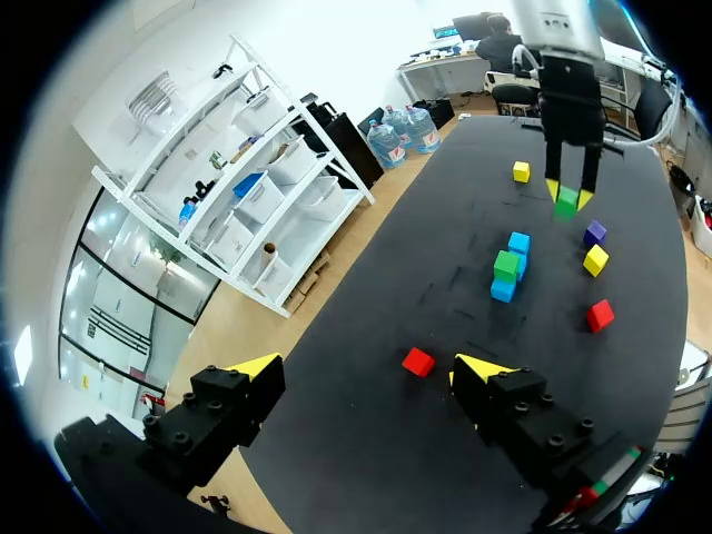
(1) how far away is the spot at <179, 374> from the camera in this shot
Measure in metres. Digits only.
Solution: 2.06
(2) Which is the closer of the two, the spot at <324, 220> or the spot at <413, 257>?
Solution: spot at <413, 257>
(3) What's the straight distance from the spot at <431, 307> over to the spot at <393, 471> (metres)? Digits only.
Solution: 0.26
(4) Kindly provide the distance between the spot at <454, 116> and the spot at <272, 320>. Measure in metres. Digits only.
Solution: 2.42
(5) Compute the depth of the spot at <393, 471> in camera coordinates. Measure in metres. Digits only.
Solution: 0.24
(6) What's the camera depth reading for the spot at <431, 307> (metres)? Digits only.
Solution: 0.36
